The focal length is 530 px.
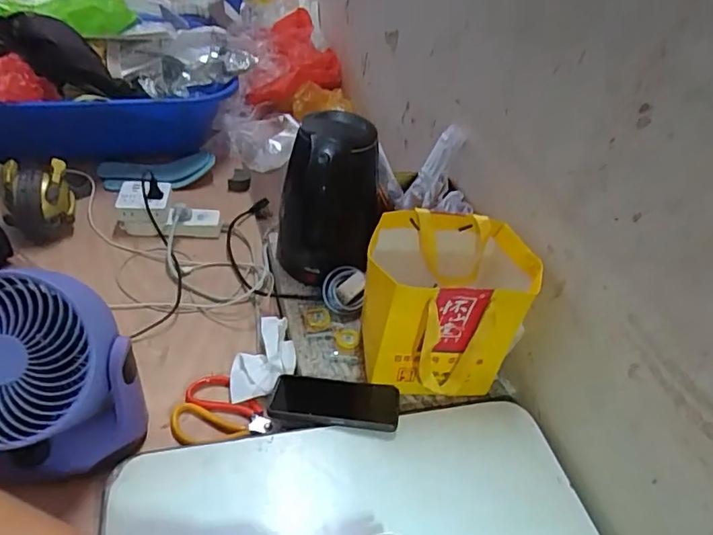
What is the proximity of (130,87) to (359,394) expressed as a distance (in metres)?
0.760

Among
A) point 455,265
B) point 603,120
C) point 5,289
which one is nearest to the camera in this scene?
point 5,289

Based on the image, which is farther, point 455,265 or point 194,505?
point 455,265

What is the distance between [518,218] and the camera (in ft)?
2.477

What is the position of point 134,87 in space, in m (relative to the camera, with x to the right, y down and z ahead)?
(-0.432, -0.352, 1.044)

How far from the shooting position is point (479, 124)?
847 millimetres

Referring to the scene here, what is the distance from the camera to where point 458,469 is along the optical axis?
2.084ft

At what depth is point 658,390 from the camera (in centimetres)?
53.1

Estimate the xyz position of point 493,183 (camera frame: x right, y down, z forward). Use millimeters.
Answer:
(216, -132, 844)

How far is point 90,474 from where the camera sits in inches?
24.00

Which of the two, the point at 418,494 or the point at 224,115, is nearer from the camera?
the point at 418,494

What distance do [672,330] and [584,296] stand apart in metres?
0.125

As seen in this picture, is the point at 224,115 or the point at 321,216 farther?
the point at 224,115

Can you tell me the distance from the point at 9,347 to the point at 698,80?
2.253 feet

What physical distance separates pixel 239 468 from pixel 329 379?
0.181 meters

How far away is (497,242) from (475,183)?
17.2 centimetres

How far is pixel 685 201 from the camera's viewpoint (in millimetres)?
493

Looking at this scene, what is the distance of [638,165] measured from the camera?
1.777ft

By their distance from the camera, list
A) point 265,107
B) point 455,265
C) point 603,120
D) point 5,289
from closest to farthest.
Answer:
point 5,289 → point 603,120 → point 455,265 → point 265,107

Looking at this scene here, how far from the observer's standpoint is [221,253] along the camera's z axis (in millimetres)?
942

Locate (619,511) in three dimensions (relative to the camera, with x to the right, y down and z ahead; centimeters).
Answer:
(29.6, 27.5, 60.3)

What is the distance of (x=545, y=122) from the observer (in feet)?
2.346

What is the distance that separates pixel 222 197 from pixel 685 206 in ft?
2.709
